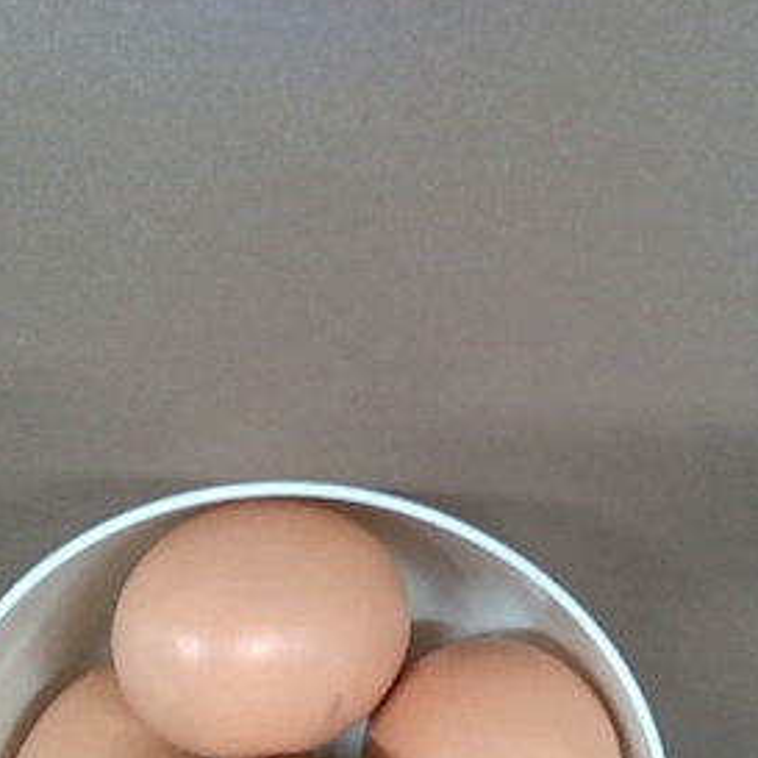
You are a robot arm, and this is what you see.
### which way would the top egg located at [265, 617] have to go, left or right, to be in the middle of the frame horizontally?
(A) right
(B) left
(A) right

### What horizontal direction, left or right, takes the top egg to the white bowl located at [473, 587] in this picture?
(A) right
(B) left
(A) right

